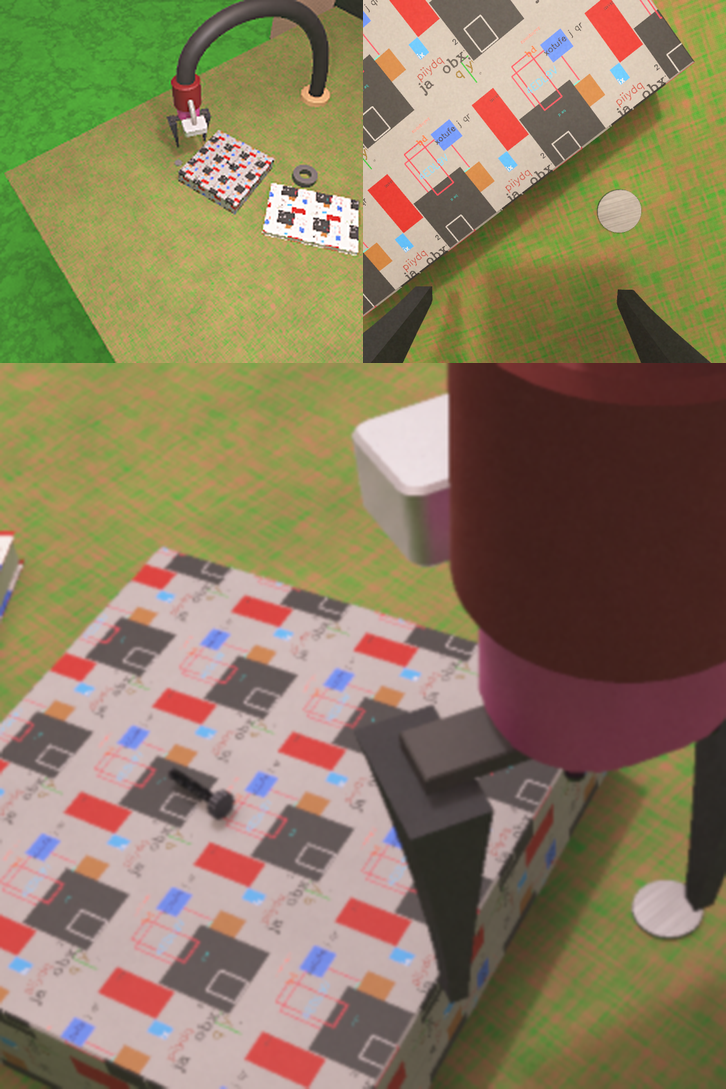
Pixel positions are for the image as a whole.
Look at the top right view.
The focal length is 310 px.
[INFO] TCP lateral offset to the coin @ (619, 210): Right: 4.7 centimetres.
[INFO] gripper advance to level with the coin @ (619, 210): 4.0 centimetres.
